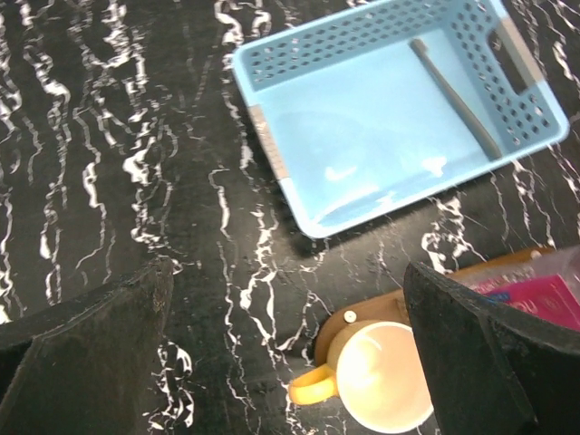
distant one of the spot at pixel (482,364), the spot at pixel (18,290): The spot at pixel (18,290).
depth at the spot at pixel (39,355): 72 mm.
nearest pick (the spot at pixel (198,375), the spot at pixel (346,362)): The spot at pixel (346,362).
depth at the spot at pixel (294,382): 330 mm.
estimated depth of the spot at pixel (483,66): 458 mm.
